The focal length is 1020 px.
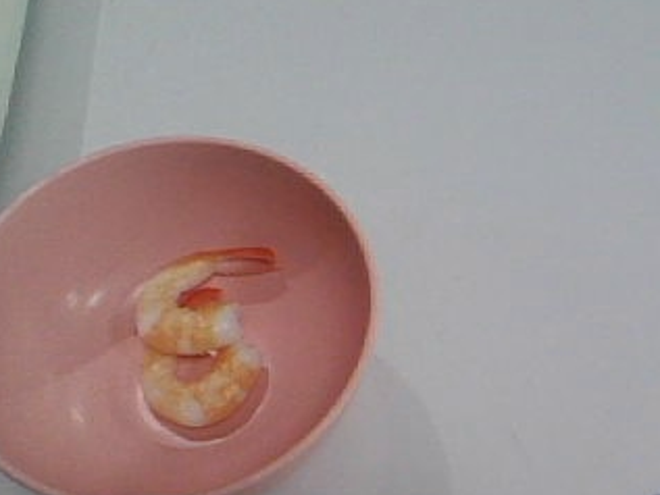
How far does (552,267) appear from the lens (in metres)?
0.392

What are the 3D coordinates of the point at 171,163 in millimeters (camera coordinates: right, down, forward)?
(-55, -29, 364)

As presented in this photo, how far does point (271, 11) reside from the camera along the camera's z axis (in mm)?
477

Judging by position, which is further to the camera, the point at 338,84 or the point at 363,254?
the point at 338,84

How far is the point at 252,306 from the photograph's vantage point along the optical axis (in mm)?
372

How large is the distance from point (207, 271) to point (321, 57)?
13.1 centimetres

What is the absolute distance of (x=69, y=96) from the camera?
45.6cm

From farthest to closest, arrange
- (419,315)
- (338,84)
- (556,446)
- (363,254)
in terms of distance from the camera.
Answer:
(338,84) > (419,315) > (556,446) > (363,254)

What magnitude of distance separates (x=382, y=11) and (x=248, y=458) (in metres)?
0.226

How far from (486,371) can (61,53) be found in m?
0.240

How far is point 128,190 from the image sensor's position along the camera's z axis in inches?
14.41

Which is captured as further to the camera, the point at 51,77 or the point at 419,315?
the point at 51,77

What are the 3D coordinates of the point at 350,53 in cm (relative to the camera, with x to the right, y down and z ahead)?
(1.0, -8.6, 46.0)

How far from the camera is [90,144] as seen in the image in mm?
441

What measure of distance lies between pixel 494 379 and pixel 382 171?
104 millimetres

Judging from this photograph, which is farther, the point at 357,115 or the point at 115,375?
the point at 357,115

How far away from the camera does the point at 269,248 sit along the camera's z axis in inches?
14.86

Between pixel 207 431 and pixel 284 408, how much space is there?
0.027 m

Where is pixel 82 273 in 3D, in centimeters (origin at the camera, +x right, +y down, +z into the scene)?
(-8.7, 0.9, 36.9)

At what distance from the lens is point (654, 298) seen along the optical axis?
1.251ft

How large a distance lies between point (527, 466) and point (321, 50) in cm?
21.1

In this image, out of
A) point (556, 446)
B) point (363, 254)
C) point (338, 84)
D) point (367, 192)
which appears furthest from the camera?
point (338, 84)

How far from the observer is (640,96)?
43.5 centimetres
